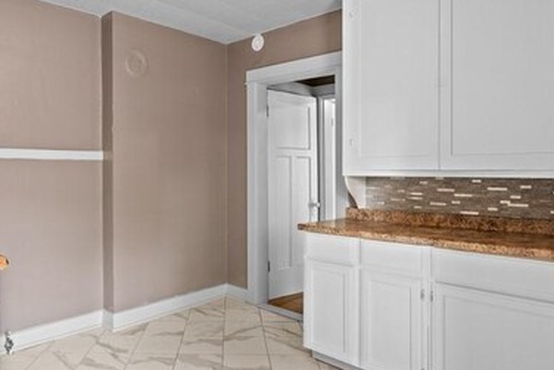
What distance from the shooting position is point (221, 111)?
4.27 meters

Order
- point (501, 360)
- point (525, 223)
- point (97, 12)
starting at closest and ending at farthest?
point (501, 360), point (525, 223), point (97, 12)

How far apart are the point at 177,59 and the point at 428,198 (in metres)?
2.43

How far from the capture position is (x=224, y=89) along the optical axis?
14.1ft

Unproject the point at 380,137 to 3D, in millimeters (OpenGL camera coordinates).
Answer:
(669, 318, -2901)

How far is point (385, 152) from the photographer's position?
2888mm

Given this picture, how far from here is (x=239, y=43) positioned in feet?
13.7

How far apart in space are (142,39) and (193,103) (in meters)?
0.78

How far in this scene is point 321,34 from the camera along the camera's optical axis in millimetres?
3590

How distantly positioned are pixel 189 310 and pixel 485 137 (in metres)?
2.80

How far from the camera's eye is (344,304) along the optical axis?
2.79 m

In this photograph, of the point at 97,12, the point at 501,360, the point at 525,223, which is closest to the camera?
the point at 501,360

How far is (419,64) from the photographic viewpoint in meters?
2.71

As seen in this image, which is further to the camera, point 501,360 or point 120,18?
point 120,18

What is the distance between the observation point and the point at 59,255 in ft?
10.2

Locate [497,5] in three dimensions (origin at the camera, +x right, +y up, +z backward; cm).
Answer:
(117, 98, -243)

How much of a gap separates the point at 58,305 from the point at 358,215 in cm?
242

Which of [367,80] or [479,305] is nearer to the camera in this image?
[479,305]

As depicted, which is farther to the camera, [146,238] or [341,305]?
[146,238]

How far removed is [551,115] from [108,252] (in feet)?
10.2

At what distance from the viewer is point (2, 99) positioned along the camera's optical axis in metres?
2.76

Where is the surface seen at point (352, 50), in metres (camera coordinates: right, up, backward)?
(0.51, 0.94, -3.00)

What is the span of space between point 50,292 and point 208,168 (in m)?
1.81
